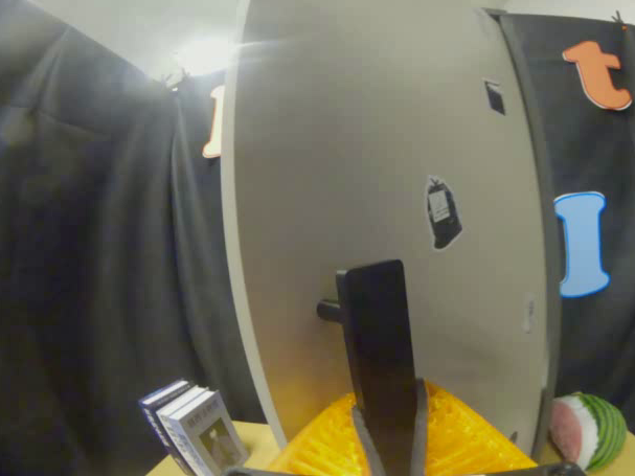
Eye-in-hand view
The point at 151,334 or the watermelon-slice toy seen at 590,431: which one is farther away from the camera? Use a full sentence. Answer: Of the pair the point at 151,334 and the watermelon-slice toy seen at 590,431, the one farther out is the point at 151,334.
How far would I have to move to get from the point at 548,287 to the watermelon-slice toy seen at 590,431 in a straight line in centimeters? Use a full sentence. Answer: A string stretched from the point at 548,287 to the watermelon-slice toy seen at 590,431 would measure 42.3 cm.
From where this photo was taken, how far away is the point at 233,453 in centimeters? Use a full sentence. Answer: From where the picture was taken, the point at 233,453 is about 63.0 cm away.
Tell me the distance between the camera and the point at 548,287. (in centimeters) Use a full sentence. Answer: The scene depth at the point at 548,287 is 32.3 cm.
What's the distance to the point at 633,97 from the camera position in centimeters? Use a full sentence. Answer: Seen from the camera, the point at 633,97 lies at a depth of 57.6 cm.
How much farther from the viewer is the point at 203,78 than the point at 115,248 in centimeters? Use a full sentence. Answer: The depth gap between the point at 115,248 and the farther point at 203,78 is 20.3 cm.
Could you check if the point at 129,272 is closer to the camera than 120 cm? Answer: yep
